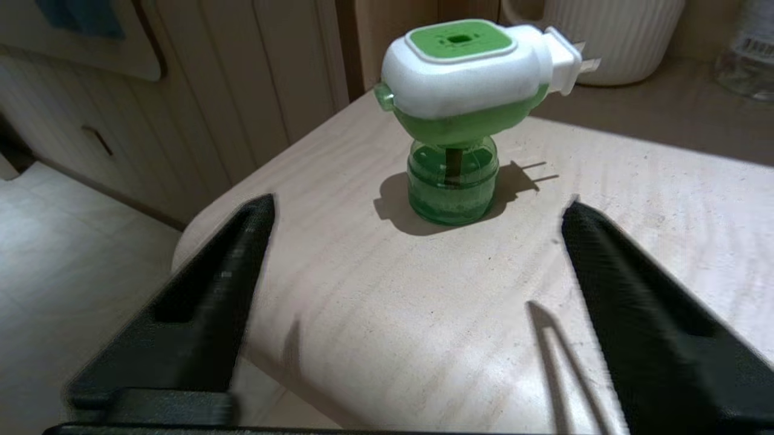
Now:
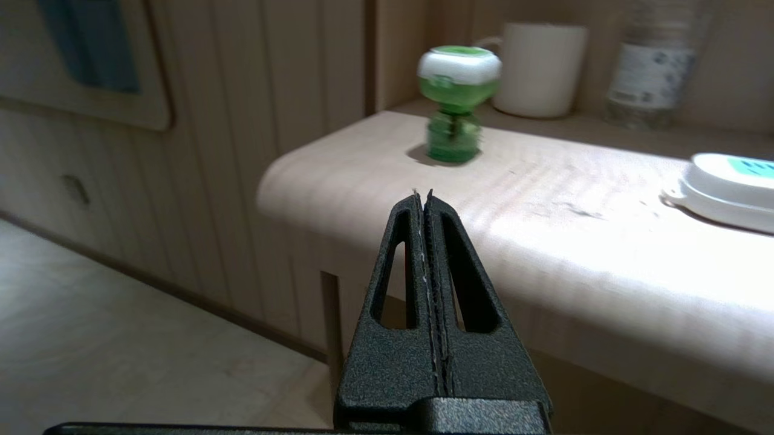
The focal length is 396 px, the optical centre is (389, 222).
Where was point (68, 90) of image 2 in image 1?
[55, 37]
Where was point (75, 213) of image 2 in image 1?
[104, 163]
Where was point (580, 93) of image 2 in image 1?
[679, 33]
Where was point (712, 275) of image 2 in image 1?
out of view
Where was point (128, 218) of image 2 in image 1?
[149, 170]
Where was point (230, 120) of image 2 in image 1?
[222, 69]
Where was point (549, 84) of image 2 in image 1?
[630, 34]
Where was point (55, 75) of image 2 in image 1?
[38, 18]
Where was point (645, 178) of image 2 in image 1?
out of view
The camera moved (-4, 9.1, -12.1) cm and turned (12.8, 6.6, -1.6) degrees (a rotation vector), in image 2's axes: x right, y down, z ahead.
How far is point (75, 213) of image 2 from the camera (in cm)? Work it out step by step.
Same point in image 1: (104, 163)
Lens distortion: small
Without the rotation = (104, 163) rotated by (-12.8, -6.6, 1.6) degrees = (33, 241)
Disparity in x = 33 - 75 = -42 px
Pixels from centre = 33 - 389 = -356 px
Depth = (focal length · move right - pixels from centre · move ahead) / disparity = (396 · (-4) - (-356) · (-12.1)) / (-42) = (-1584 - 4307.6) / (-42) = -5891.6 / (-42) = 140.3 cm
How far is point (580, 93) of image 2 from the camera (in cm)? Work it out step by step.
Same point in image 1: (679, 33)
Lens distortion: small
Without the rotation = (679, 33) rotated by (-12.8, -6.6, 1.6) degrees = (600, 148)
Disparity in y = 148 - 93 = 55 px
Pixels from centre = 148 - 222 = -74 px
Depth = (focal length · move down - pixels from centre · move ahead) / disparity = (396 · 9.1 - (-74) · (-12.1)) / 55 = (3603.6 - 895.4) / 55 = 2708.2 / 55 = 49.2 cm
